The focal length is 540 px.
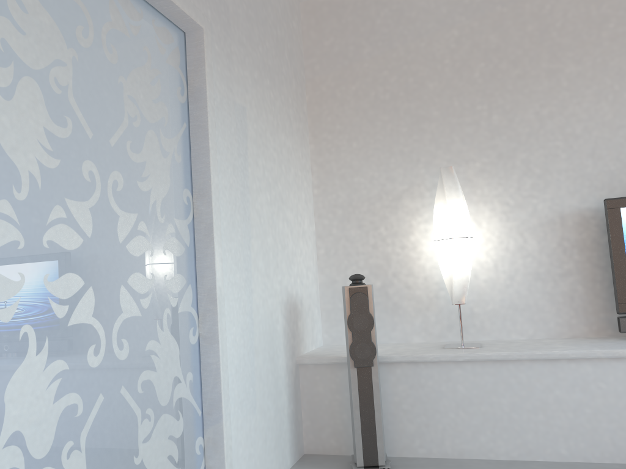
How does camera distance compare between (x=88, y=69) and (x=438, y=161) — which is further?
(x=438, y=161)

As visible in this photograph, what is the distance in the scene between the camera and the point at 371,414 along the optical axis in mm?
3230

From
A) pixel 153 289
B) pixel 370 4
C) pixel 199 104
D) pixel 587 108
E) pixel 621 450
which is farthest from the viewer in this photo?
pixel 370 4

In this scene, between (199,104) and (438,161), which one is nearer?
(199,104)

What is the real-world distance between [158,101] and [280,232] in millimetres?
1356

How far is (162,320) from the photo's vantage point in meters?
2.36

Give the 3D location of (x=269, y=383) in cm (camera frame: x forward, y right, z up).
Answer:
(321, -25, -88)

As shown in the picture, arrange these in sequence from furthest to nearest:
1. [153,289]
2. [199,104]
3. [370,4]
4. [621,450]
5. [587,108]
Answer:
[370,4] > [587,108] > [621,450] > [199,104] > [153,289]

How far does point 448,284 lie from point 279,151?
1.49 m

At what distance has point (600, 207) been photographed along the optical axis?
3768 mm

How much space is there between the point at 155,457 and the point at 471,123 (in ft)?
10.3

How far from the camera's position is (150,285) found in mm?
2305

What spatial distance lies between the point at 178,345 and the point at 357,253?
2064 millimetres

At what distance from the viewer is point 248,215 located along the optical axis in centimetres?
313

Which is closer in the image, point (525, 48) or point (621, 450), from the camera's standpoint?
point (621, 450)

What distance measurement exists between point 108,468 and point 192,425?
60 centimetres

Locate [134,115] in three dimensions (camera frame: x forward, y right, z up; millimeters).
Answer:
(2306, -758, 506)

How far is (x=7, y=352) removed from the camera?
1591 millimetres

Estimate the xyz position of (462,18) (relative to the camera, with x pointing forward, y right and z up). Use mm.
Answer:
(4140, 1141, 1655)

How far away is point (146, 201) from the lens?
2329 mm

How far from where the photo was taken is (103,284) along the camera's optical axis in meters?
2.02

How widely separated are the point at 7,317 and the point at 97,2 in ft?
4.20

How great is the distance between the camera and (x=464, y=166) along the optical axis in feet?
13.3
